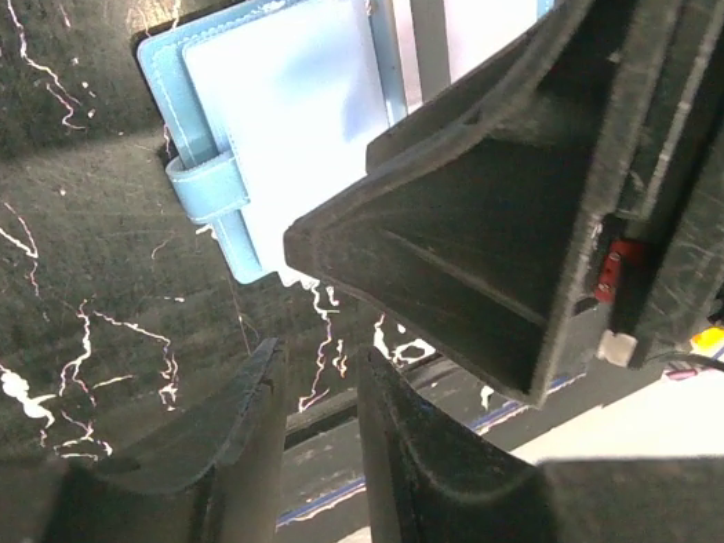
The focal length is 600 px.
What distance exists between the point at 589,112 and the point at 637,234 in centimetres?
4.9

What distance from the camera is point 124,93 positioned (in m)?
0.19

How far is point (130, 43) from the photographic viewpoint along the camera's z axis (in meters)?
0.18

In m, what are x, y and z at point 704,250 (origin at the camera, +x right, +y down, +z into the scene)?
(0.061, -0.004, 0.110)

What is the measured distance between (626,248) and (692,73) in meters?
0.06

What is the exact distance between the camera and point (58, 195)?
0.20 m

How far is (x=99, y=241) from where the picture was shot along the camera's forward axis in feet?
0.70

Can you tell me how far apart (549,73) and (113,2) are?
136mm

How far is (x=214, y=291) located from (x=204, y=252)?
0.066 ft

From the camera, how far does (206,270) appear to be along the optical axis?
0.24 m

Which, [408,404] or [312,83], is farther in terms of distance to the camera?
[312,83]

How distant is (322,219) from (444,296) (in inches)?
1.43

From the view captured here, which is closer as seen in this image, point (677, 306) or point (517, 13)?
point (677, 306)

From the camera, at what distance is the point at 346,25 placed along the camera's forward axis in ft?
0.66

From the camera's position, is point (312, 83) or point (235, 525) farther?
point (312, 83)

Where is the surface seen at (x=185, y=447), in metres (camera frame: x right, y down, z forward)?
(-0.024, 0.024, 0.080)

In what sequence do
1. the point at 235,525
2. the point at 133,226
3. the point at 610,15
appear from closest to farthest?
the point at 235,525 → the point at 610,15 → the point at 133,226

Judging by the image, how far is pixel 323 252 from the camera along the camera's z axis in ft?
0.52

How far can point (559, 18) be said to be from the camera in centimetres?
9.0

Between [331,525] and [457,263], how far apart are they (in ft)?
1.05

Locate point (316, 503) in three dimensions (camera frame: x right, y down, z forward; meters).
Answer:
(-0.030, 0.150, 0.381)

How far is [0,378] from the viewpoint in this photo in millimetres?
223

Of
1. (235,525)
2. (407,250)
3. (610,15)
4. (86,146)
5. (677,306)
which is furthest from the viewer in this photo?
(86,146)
